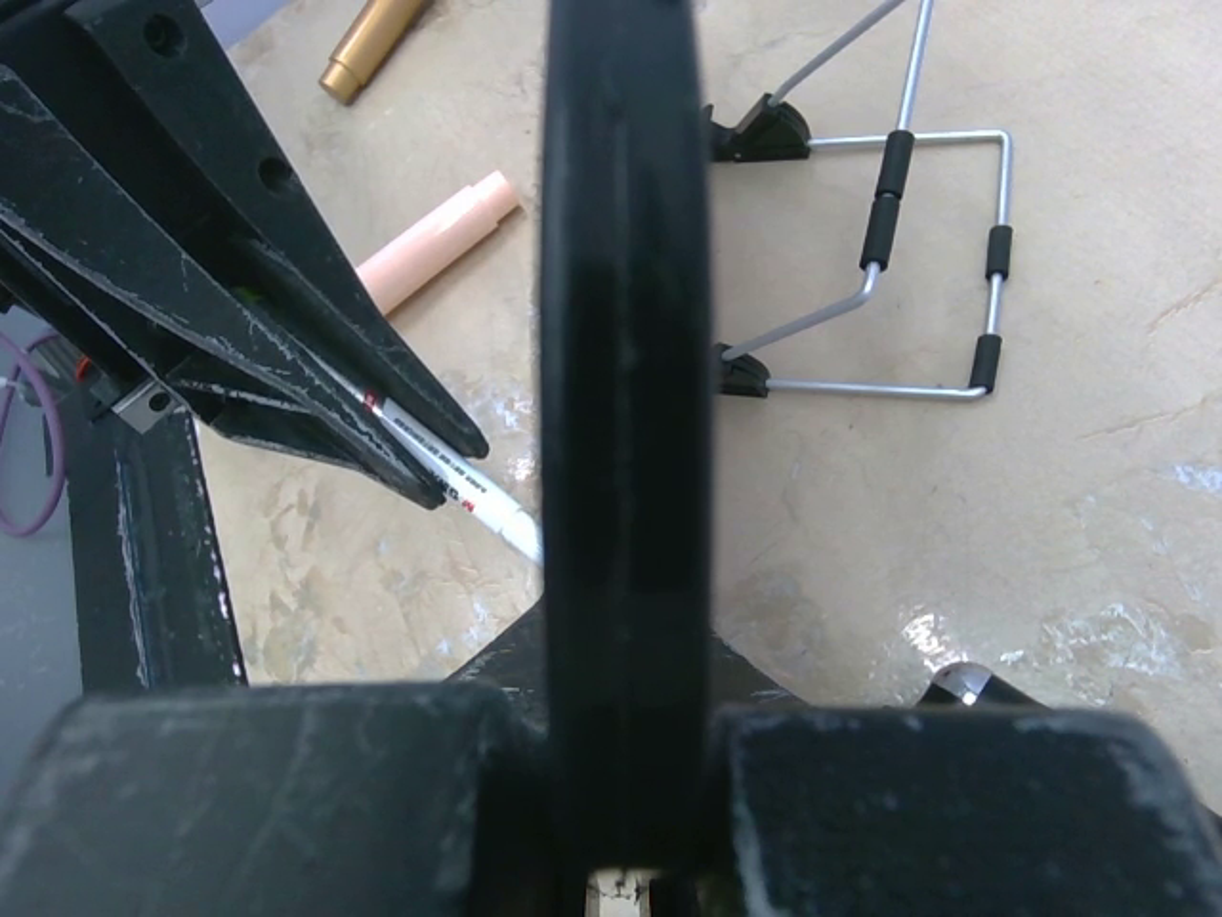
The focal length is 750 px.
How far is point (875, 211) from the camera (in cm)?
27.2
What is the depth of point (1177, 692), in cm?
27.5
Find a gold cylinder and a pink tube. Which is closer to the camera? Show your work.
Gold cylinder: at (371, 37), depth ≈ 59.0 cm
Pink tube: at (430, 247), depth ≈ 46.9 cm
Comparison: 46.9 < 59.0
Closer: pink tube
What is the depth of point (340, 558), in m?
0.441
